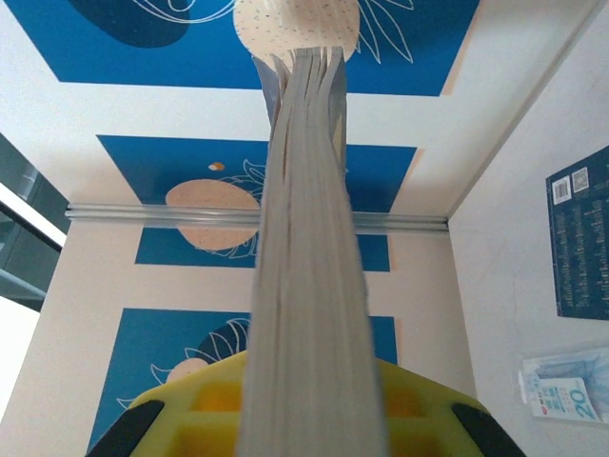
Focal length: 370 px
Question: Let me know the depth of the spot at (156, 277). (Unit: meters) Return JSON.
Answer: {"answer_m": 0.869}

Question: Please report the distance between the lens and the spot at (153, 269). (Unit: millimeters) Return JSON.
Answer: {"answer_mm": 878}

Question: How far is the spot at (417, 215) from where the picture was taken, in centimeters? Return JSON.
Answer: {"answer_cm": 92.3}

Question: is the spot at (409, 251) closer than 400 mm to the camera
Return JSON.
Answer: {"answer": false}

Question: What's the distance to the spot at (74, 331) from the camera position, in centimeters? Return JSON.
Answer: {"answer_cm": 80.8}

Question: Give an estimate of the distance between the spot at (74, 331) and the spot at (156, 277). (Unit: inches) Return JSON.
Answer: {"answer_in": 8.0}

